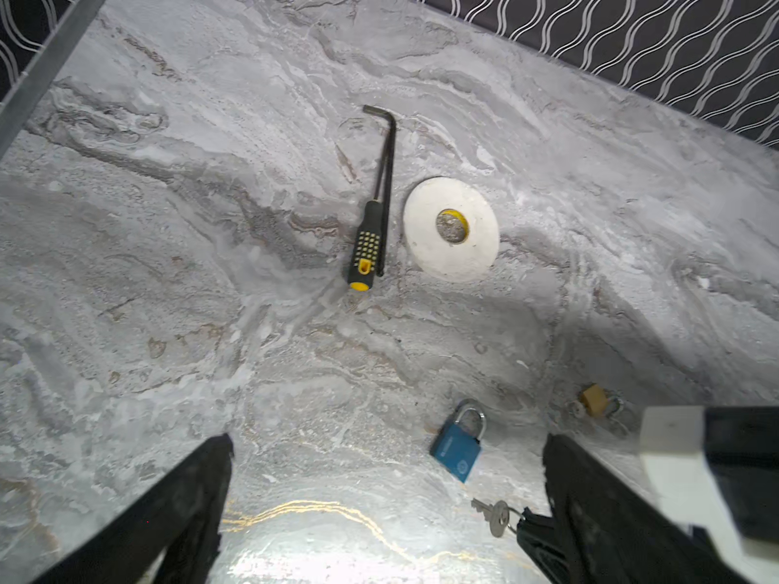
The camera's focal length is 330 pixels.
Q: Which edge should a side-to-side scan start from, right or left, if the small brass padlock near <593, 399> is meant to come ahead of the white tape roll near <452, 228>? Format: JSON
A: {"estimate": "right"}
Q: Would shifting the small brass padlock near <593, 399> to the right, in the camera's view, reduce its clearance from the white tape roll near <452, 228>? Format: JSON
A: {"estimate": "no"}
